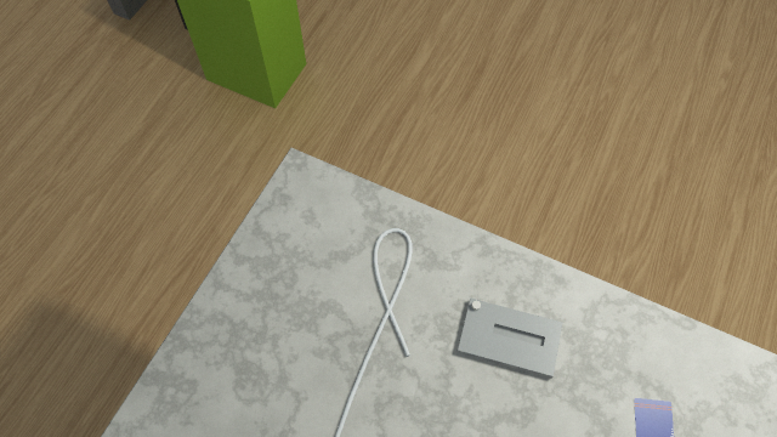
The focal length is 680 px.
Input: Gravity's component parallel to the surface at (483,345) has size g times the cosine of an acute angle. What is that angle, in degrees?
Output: About 90°
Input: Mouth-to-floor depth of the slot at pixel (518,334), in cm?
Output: About 0.8cm
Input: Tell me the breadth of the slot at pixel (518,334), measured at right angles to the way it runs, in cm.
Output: About 1.6cm
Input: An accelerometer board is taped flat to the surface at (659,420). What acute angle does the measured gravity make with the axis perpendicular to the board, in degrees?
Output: About 0°
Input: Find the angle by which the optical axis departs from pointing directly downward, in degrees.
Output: About 27°
